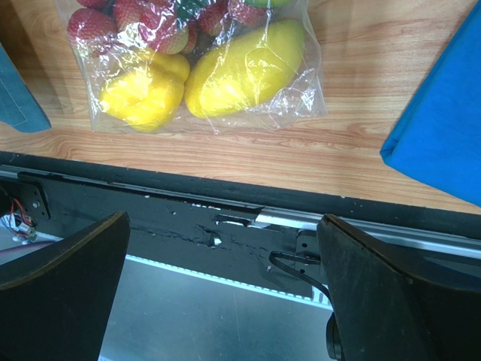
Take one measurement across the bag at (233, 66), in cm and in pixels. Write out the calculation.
Physical size ≈ 19.7 cm
Edge pixels: (80, 66), (319, 66)
Size in the image = 319 - 80 = 239 px
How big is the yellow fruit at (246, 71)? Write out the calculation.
Physical size ≈ 10.6 cm
Edge pixels: (184, 97), (303, 48)
Size in the image = √((303 - 184)² + (97 - 48)²) = 129 px
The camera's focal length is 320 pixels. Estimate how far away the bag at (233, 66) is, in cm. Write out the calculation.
Depth = focal length × physical size / size in the image = 320 × 19.7 / 239 = 26.4 cm
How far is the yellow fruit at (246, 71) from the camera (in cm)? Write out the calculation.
Depth = focal length × physical size / size in the image = 320 × 10.6 / 129 = 26.3 cm
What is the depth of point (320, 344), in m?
0.455
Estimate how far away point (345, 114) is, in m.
0.303
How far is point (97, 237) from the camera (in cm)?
11.3
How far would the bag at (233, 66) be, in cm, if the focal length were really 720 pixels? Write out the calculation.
Depth = focal length × physical size / size in the image = 720 × 19.7 / 239 = 59.3 cm
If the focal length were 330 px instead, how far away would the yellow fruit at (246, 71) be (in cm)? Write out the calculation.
Depth = focal length × physical size / size in the image = 330 × 10.6 / 129 = 27.1 cm
